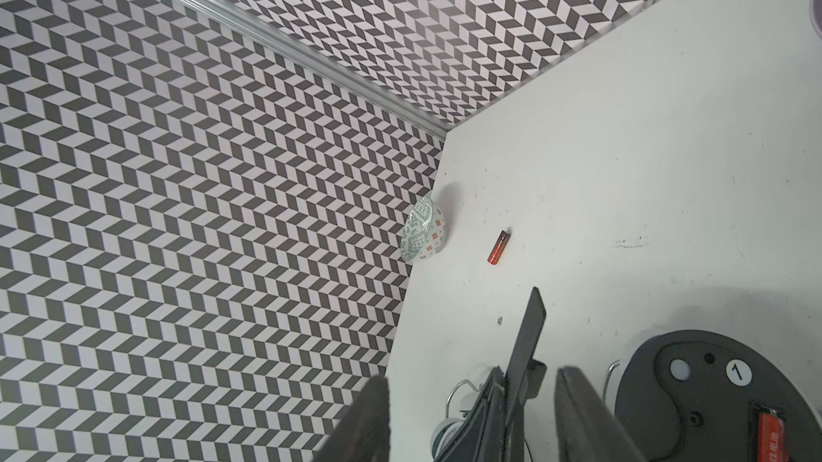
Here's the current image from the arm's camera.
Suppose the robot picks up the battery located at (498,245), then the alarm. Which way does its hand move between the picks, right or left? Answer: right
An arrow in the image starts at the alarm and ends at the battery located at (498,245). Ignoring vertical movement, which way does it point, left or right? Answer: left
Suppose the image is a map with north at the bottom. Is the alarm north of the battery located at (498,245)? Answer: yes
